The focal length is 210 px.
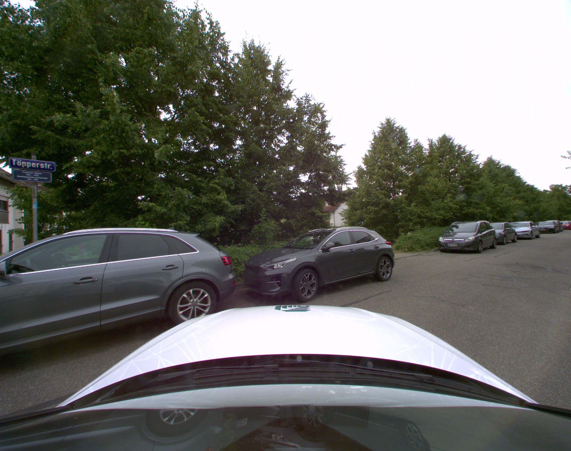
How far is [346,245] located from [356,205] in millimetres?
13009

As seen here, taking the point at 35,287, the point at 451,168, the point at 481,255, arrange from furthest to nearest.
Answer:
the point at 451,168 > the point at 481,255 > the point at 35,287

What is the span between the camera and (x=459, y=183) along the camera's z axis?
20.0 meters

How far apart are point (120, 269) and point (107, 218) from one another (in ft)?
18.5

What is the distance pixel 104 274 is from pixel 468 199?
87.8 feet

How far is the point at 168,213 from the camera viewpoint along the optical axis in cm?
566

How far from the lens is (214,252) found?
12.3ft

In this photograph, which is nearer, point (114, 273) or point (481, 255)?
point (114, 273)

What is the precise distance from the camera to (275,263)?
174 inches

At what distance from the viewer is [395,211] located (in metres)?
15.4

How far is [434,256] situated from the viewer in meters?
9.93

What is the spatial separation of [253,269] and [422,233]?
12564mm

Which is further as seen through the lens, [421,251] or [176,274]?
[421,251]

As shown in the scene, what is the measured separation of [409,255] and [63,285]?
38.6ft

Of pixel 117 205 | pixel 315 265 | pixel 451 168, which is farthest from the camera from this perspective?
pixel 451 168

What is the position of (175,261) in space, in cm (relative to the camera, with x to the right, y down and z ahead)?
(-170, 55, 319)

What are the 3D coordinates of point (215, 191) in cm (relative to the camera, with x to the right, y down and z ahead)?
(-256, -113, 735)

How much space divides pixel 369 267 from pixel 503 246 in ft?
42.9

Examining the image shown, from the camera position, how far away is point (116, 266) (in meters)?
2.88

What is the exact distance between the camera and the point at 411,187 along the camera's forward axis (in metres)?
16.3

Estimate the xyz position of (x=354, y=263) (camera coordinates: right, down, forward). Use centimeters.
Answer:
(152, 90, 499)

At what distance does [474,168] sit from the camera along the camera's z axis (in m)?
20.4

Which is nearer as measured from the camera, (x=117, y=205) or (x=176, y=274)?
(x=176, y=274)
